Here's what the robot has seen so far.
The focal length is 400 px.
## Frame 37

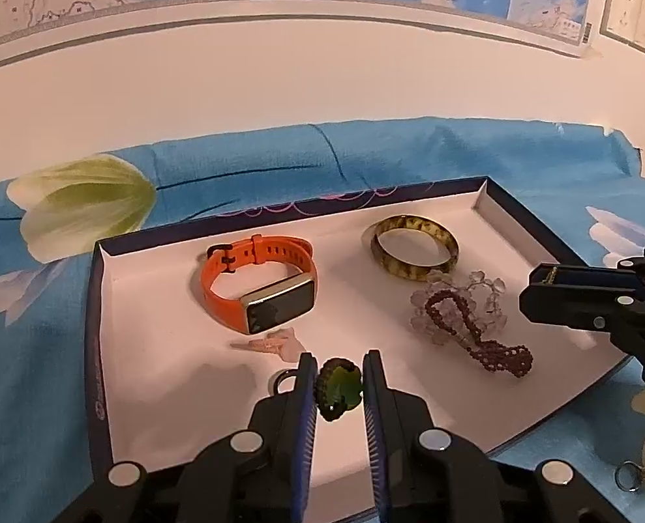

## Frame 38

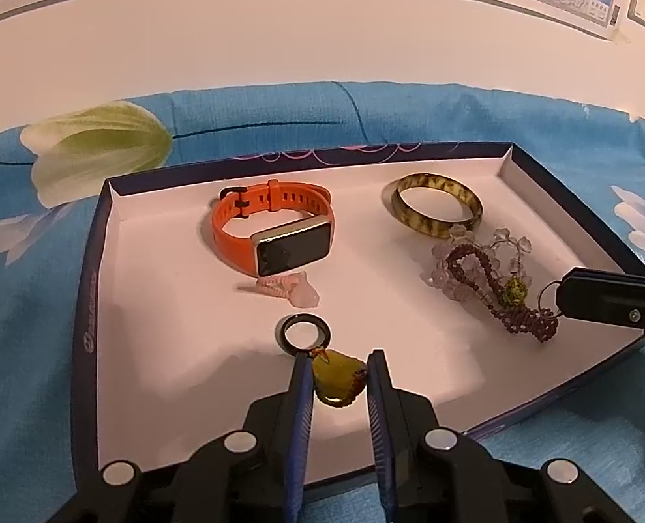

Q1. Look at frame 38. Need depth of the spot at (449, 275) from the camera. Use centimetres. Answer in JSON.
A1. {"value_cm": 20.3}

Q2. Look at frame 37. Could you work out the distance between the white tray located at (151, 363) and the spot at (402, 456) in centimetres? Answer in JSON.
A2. {"value_cm": 15.5}

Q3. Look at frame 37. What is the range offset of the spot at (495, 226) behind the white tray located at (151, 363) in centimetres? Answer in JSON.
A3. {"value_cm": 11.5}

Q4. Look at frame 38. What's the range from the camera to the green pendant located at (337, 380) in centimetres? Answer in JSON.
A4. {"value_cm": 12.1}

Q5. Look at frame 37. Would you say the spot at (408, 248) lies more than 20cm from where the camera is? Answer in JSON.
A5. {"value": true}

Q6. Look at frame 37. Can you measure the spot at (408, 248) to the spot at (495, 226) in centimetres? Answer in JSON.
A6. {"value_cm": 8.8}

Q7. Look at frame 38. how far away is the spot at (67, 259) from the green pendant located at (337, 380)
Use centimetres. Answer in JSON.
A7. {"value_cm": 17.0}

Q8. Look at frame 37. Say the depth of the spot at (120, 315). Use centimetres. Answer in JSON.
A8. {"value_cm": 21.0}

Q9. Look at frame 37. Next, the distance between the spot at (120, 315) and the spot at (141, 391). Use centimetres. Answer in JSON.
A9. {"value_cm": 5.5}

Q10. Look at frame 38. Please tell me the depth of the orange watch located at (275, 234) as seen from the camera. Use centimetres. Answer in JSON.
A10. {"value_cm": 18.8}

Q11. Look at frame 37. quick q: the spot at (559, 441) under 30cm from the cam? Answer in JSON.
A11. {"value": true}

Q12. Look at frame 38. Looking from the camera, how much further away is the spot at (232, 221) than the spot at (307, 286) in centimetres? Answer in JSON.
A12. {"value_cm": 4.2}

